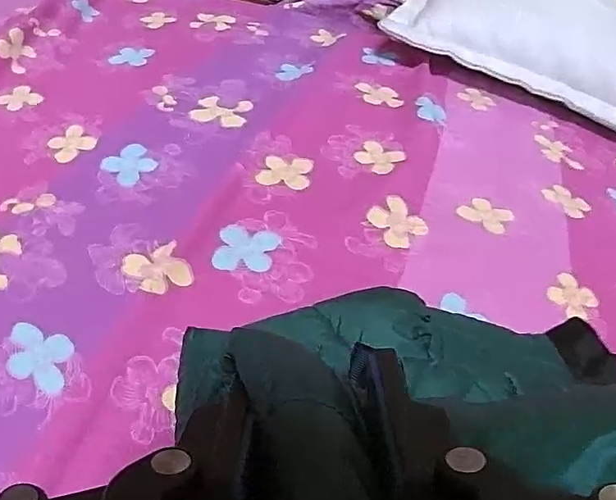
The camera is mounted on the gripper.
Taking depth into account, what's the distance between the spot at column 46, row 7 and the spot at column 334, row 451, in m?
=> I'd say 0.508 m.
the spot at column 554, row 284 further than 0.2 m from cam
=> Yes
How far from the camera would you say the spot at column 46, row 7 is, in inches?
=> Somewhere near 16.6 in.
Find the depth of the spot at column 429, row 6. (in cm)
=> I'd say 47.5 cm.
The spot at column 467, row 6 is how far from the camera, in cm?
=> Roughly 46.8 cm.
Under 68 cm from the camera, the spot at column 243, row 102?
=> Yes
